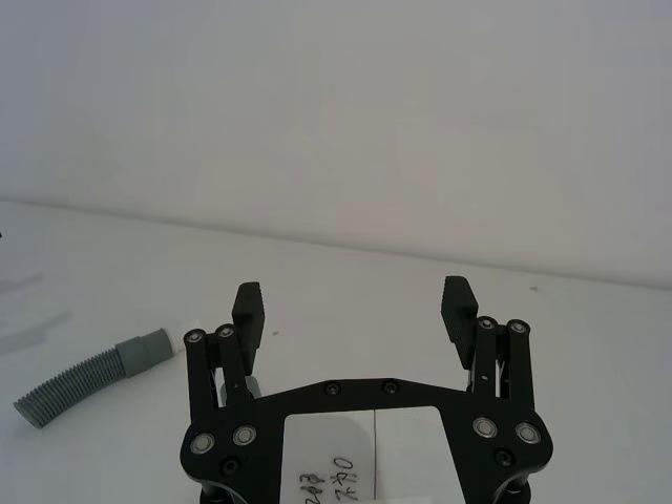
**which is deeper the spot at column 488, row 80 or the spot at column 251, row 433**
the spot at column 488, row 80

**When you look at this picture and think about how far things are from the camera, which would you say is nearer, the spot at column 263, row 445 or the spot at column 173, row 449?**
the spot at column 263, row 445

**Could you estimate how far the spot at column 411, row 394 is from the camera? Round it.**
12cm

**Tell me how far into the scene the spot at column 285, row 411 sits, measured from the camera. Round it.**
12cm

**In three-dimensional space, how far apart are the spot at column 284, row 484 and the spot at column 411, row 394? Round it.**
4cm

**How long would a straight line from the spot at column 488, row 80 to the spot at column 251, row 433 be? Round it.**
41cm

